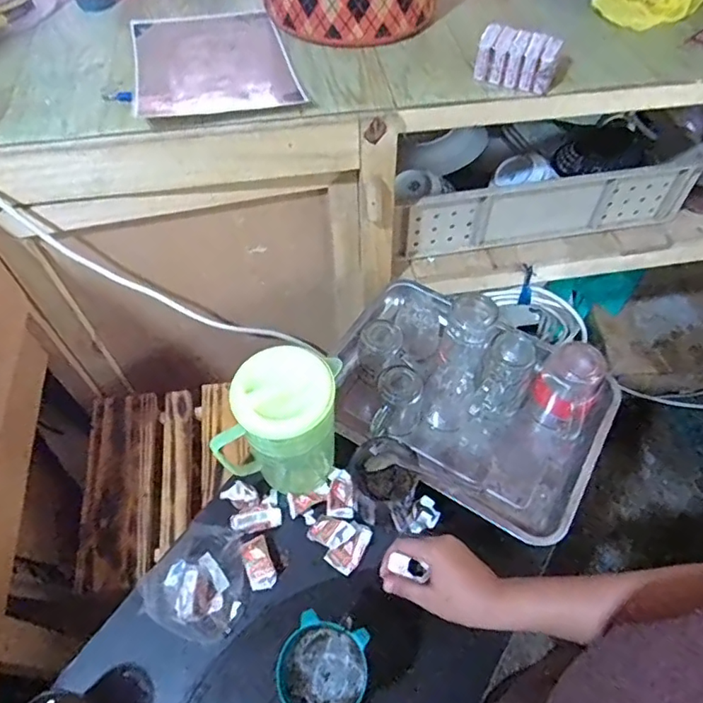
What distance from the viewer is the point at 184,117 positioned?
68.8 centimetres

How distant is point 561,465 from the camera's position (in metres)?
0.752

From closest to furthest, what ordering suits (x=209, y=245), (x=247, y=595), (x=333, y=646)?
(x=333, y=646) → (x=247, y=595) → (x=209, y=245)

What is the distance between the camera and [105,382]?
1.036 meters

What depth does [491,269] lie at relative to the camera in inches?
39.49

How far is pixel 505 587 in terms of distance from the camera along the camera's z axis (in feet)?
1.715

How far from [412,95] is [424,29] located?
0.567ft

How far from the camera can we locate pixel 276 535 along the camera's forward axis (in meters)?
0.689

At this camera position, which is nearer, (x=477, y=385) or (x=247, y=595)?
(x=247, y=595)

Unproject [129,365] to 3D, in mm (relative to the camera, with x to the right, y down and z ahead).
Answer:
(-416, 26, 1030)

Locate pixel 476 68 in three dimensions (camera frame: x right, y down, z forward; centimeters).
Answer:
(17.1, -38.6, 73.3)

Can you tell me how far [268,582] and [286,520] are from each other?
0.254 ft

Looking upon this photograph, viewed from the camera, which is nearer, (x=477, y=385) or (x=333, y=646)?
(x=333, y=646)

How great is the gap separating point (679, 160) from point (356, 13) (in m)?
0.595

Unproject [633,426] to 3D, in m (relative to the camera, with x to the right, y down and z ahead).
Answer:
(0.787, 0.209, 1.496)

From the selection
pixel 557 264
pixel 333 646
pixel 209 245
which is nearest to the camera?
pixel 333 646

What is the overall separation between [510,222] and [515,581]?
2.155 ft

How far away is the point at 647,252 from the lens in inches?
40.60

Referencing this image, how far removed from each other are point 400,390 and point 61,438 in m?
0.725

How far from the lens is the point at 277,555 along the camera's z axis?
67.4 cm

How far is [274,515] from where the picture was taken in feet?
2.280

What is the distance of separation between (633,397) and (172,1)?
4.534ft
